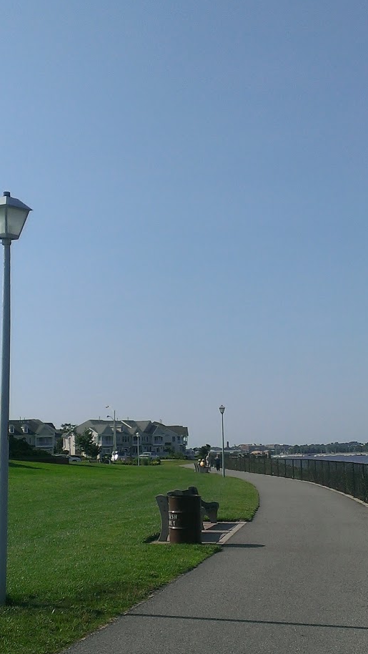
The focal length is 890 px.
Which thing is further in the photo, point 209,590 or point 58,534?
point 58,534

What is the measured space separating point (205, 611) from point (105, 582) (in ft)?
7.00

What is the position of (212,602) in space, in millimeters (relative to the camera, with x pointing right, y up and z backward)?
(351, -3390, -10800)

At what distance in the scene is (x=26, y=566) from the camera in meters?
13.6

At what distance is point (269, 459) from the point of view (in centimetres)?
6829

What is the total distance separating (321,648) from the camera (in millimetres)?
8429

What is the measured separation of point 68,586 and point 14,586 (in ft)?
2.32

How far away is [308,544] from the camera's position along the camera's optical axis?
17.2 meters

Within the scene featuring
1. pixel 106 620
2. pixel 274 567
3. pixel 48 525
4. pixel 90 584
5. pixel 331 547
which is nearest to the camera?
pixel 106 620

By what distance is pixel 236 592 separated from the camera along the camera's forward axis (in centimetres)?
1162

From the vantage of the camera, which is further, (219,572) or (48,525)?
(48,525)

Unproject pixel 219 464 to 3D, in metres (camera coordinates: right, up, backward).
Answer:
(3.09, -11.89, -76.65)

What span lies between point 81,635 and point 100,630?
1.07 ft

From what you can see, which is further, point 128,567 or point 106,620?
point 128,567

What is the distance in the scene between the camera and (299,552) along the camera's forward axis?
52.3ft

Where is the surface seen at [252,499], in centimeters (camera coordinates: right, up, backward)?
(242, -608, -3117)

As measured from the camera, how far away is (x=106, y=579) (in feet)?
39.7

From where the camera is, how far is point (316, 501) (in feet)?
98.9

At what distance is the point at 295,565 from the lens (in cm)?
1420

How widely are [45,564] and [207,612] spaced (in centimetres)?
441

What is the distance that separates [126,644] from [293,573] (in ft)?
17.3

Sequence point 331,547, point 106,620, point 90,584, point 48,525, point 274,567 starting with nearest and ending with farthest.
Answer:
1. point 106,620
2. point 90,584
3. point 274,567
4. point 331,547
5. point 48,525

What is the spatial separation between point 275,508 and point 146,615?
17.5 metres
